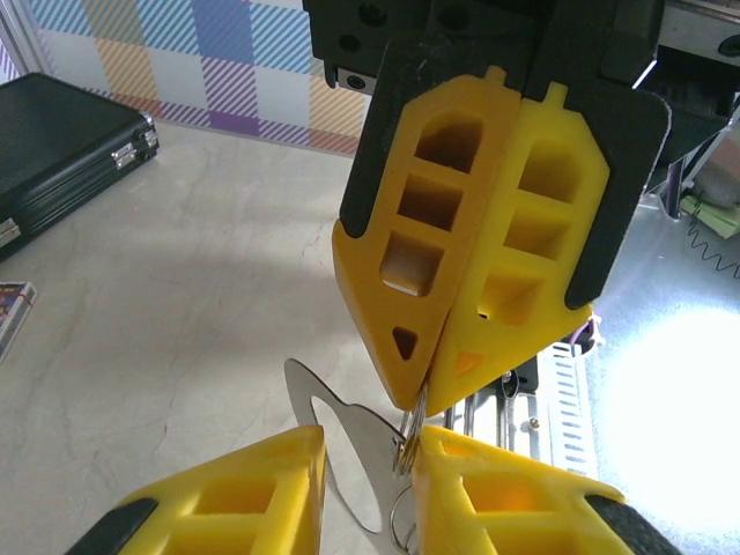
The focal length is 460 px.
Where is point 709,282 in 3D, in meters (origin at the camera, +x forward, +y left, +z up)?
(0.563, -0.434, -0.005)

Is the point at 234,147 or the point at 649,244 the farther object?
the point at 234,147

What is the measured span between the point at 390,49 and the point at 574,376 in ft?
1.499

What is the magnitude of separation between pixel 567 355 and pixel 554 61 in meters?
0.455

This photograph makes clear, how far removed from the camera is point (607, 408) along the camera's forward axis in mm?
440

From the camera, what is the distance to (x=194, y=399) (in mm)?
407

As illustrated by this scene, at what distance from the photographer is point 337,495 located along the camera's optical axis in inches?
13.85

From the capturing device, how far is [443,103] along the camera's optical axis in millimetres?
79

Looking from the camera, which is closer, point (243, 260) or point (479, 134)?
point (479, 134)

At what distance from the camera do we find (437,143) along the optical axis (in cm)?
8.6

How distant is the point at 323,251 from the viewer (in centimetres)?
54.5

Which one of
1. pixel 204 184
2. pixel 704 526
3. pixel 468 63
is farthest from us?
pixel 204 184

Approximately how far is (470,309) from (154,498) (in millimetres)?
59

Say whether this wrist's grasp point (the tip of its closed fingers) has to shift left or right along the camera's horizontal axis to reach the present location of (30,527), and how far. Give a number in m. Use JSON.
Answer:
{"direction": "left", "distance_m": 0.245}

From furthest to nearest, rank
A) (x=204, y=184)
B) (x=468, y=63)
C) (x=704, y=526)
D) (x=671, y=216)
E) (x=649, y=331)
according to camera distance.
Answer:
(x=671, y=216) → (x=204, y=184) → (x=649, y=331) → (x=704, y=526) → (x=468, y=63)

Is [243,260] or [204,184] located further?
[204,184]

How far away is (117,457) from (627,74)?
42.3 cm

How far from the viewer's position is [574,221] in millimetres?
81

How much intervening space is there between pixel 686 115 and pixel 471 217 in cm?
6.6

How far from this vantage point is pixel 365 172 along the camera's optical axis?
3.23 inches

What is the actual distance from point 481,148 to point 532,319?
32 millimetres

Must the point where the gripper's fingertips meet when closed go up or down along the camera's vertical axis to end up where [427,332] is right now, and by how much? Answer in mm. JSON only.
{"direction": "up", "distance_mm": 25}

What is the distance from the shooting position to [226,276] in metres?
0.505

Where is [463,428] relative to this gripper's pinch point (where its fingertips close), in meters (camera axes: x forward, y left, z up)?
(0.320, -0.090, -0.101)

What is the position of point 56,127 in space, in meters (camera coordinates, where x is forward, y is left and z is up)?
(0.551, 0.377, 0.186)

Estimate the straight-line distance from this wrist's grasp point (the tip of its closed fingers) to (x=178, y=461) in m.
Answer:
0.337

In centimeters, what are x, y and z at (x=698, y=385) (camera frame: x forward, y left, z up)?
(46.6, -34.8, -11.1)
